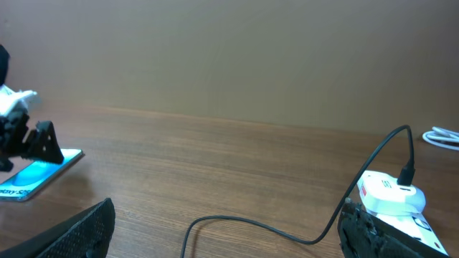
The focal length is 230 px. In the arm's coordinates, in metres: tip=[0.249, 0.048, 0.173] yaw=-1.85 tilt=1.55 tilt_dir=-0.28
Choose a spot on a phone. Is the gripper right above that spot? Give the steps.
Phone: at (19, 187)
Where the gripper would land: below the image
Gap right in the image ~ -0.336 m
Gap up in the image ~ 0.225 m
Image right, in the arm's axes = (cos(yaw), sin(yaw)) = (cos(-1.85), sin(-1.85)) = (-0.276, -0.961)
Image up, in the arm's axes = (-sin(yaw), cos(yaw)) = (0.961, -0.276)
Move = gap right * image right + gap up * image up = -0.336 * (-0.276, -0.961) + 0.225 * (0.961, -0.276) = (0.309, 0.261) m
New position = tip + move = (0.249, 0.048) + (0.309, 0.261) = (0.558, 0.309) m
Length of the move = sqrt(0.309**2 + 0.261**2) = 0.404 m
Lined up (within 0.02 m)? 0.404 >= 0.02, so no
